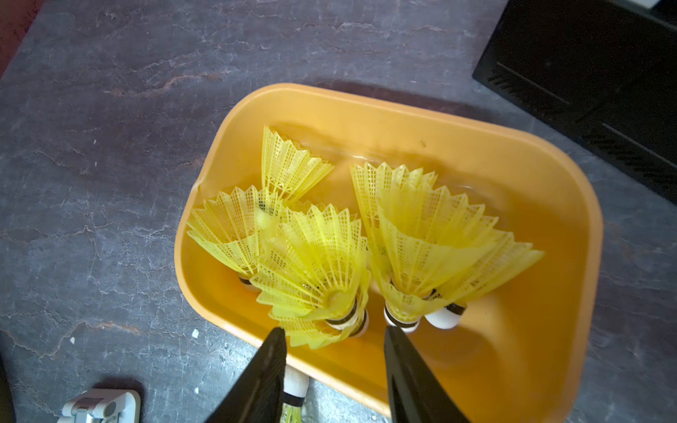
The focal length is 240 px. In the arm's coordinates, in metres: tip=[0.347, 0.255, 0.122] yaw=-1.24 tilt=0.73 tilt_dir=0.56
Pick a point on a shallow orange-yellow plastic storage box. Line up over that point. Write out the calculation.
Shallow orange-yellow plastic storage box: at (506, 363)
Spot straight below the gripper: (351, 319)
Gap right in the image ~ 0.094 m
Gap up in the image ~ -0.028 m
Image right, in the arm's axes = (cos(yaw), sin(yaw)) = (cos(-1.24), sin(-1.24)) = (0.325, -0.946)
Image up, in the arm's axes = (-sin(yaw), cos(yaw)) = (0.946, 0.325)
Move = gap right * image right + gap up * image up = 0.094 * (0.325, -0.946) + (-0.028) * (0.946, 0.325) = (0.004, -0.098) m
Goal = tip + move = (0.347, 0.255) + (0.004, -0.098) = (0.351, 0.157) m
Length of the move = sqrt(0.004**2 + (-0.098)**2) = 0.098 m
Lined up already (within 0.02 m)? 0.098 >= 0.02, so no
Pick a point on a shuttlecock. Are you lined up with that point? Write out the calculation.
Shuttlecock: at (292, 171)
Spot straight below the gripper: (351, 319)
Gap right in the image ~ -0.046 m
Gap up in the image ~ 0.095 m
Image right, in the arm's axes = (cos(yaw), sin(yaw)) = (cos(-1.24), sin(-1.24)) = (0.325, -0.946)
Image up, in the arm's axes = (-sin(yaw), cos(yaw)) = (0.946, 0.325)
Move = gap right * image right + gap up * image up = -0.046 * (0.325, -0.946) + 0.095 * (0.946, 0.325) = (0.075, 0.074) m
Goal = tip + move = (0.347, 0.255) + (0.075, 0.074) = (0.422, 0.329) m
Length of the move = sqrt(0.075**2 + 0.074**2) = 0.105 m
Lined up (within 0.02 m)? 0.105 >= 0.02, so no
